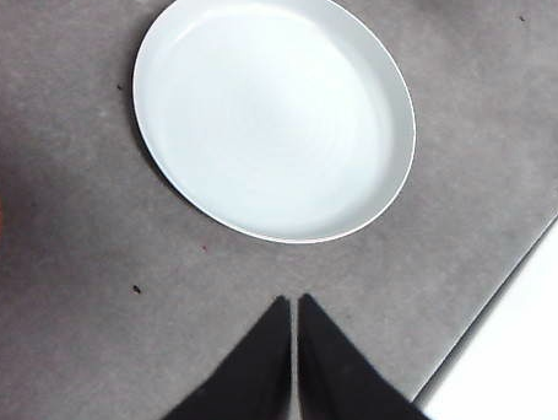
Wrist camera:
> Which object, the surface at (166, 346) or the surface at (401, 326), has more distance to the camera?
surface at (401, 326)
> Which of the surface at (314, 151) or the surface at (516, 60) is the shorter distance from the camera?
surface at (314, 151)
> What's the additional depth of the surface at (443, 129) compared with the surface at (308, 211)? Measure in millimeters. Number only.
61
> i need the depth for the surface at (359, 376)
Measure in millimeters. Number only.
88
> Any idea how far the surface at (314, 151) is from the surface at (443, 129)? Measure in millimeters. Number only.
111
